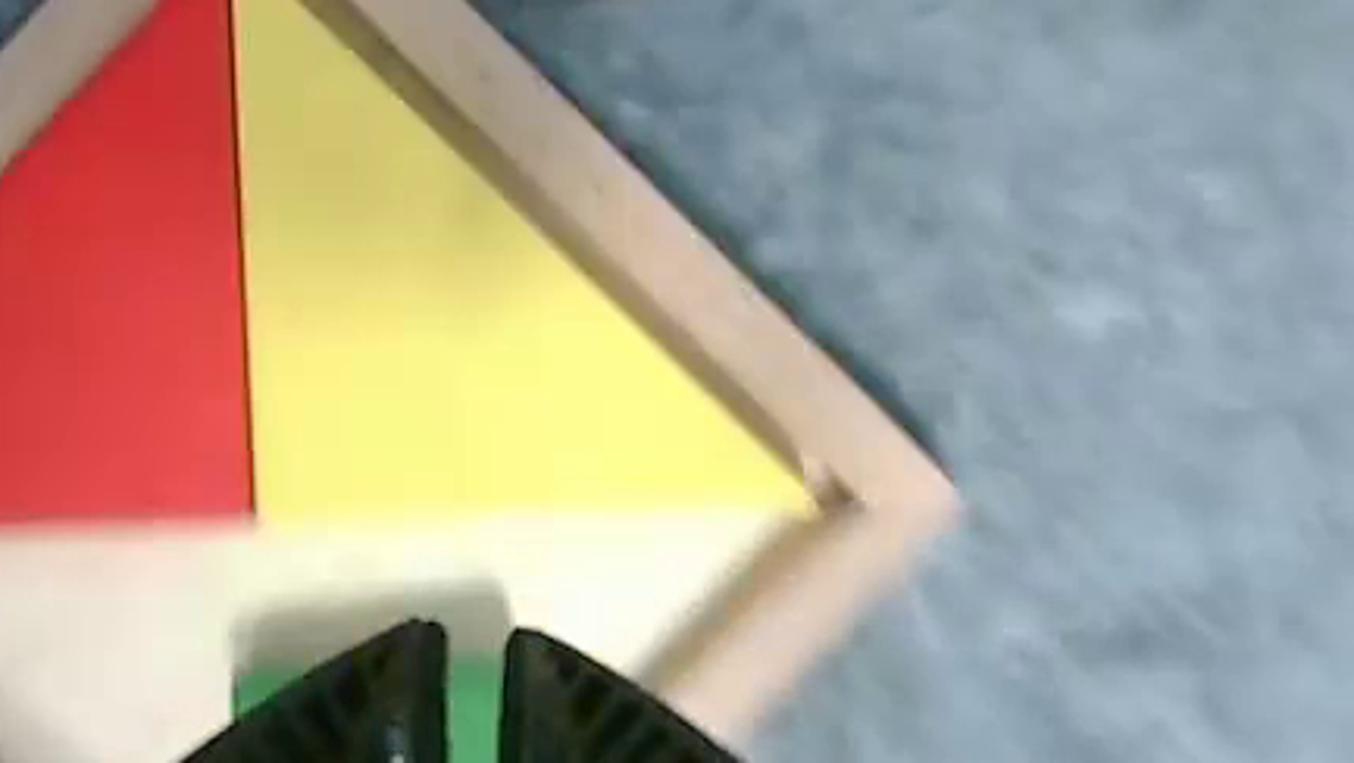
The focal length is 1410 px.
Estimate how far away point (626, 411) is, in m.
0.17
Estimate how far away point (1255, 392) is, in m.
0.18
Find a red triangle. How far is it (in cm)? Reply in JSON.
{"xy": [48, 370], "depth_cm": 16.8}
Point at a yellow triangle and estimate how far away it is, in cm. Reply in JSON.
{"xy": [436, 361], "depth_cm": 17.1}
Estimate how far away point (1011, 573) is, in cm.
18.6
